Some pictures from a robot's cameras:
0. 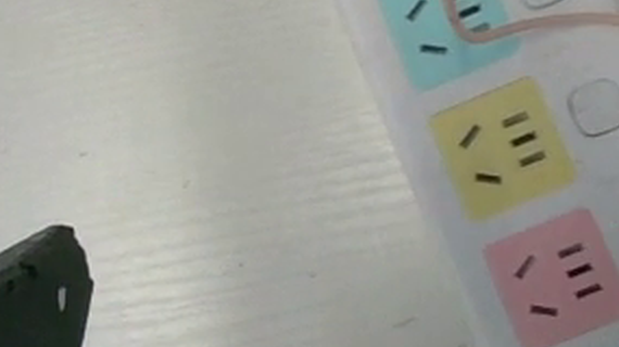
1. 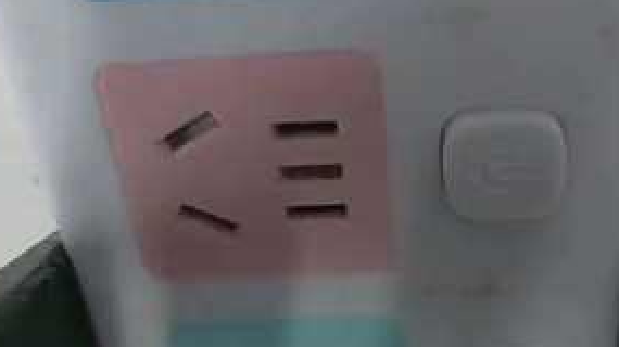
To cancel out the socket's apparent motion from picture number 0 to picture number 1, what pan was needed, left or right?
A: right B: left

B: left

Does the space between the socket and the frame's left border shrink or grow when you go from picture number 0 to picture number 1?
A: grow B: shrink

B: shrink

